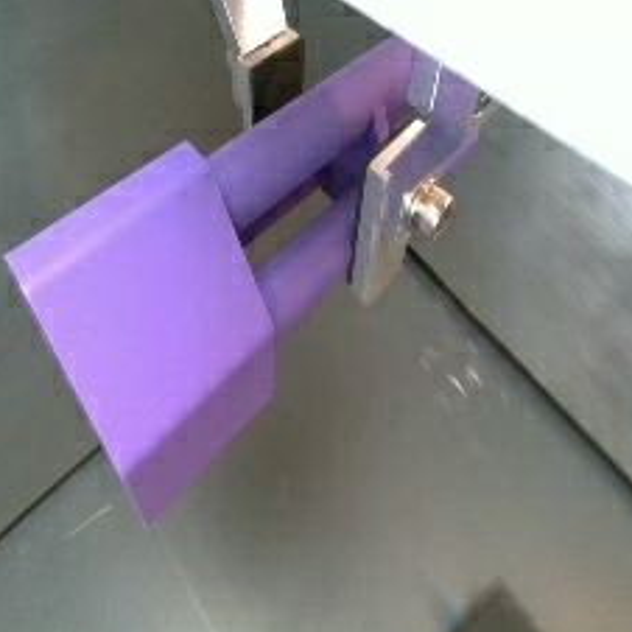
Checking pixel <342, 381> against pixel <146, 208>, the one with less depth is pixel <146, 208>.
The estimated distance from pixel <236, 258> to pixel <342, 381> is 22.1 cm.
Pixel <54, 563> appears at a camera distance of 25.6 cm.
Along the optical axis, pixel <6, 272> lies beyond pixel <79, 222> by 14.5 cm.
